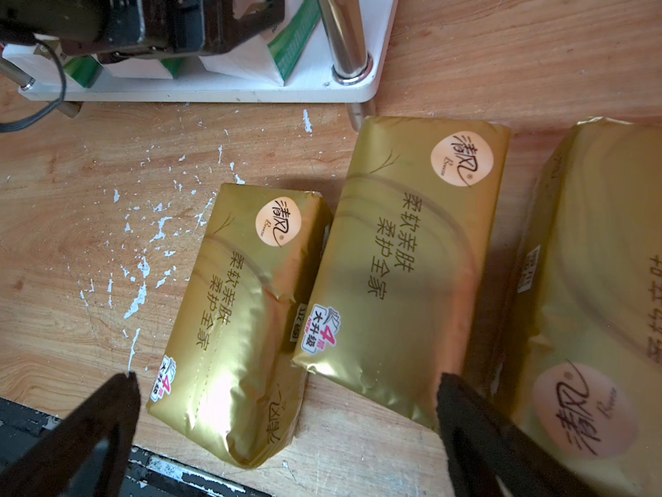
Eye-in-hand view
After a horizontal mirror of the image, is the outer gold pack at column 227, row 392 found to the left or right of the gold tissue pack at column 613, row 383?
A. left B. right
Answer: B
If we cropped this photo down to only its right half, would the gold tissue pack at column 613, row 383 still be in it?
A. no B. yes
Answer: B
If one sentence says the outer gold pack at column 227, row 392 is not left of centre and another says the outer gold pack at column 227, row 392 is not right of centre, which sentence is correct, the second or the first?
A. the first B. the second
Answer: B
